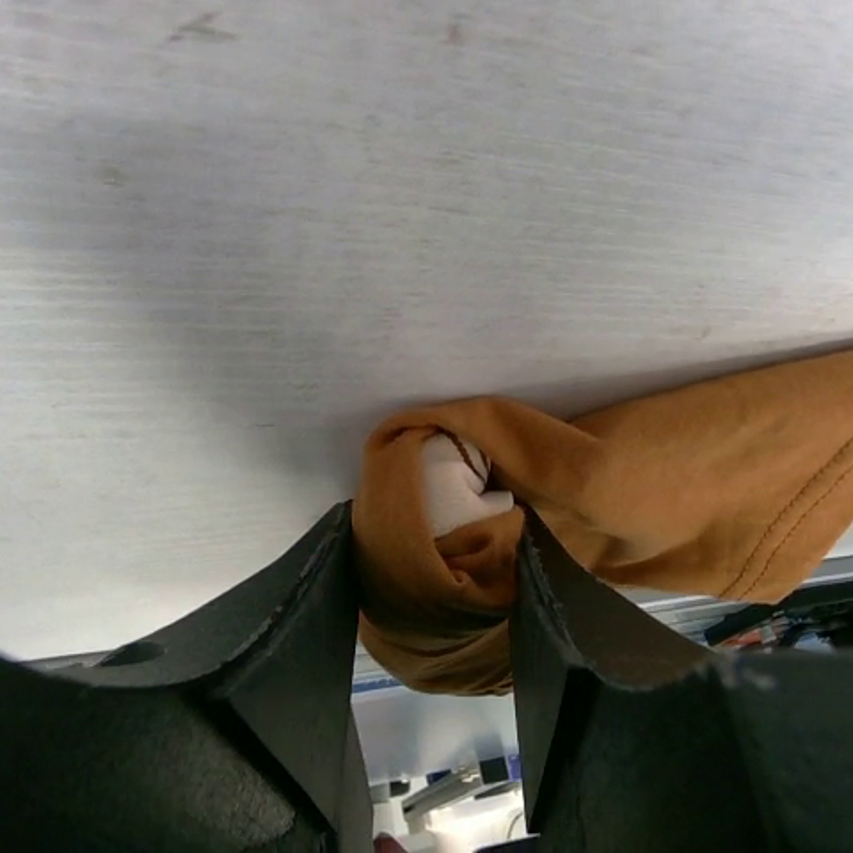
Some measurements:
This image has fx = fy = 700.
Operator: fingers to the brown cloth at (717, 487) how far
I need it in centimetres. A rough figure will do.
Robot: 6 cm
